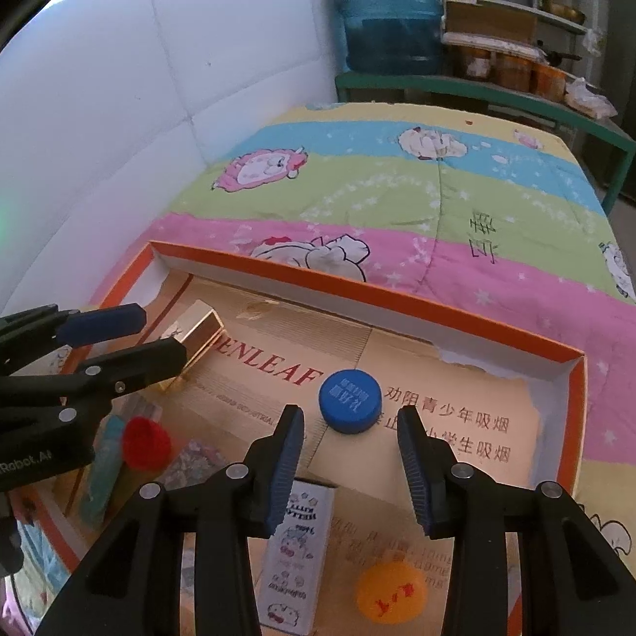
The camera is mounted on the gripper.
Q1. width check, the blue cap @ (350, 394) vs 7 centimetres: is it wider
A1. no

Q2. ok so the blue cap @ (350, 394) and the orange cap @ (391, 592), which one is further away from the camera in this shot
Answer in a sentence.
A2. Checking the blue cap @ (350, 394) against the orange cap @ (391, 592), the farther from the camera turns out to be the blue cap.

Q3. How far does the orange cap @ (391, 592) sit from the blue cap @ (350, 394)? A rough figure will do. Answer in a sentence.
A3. distance from the blue cap @ (350, 394) to the orange cap @ (391, 592) is roughly 0.09 metres

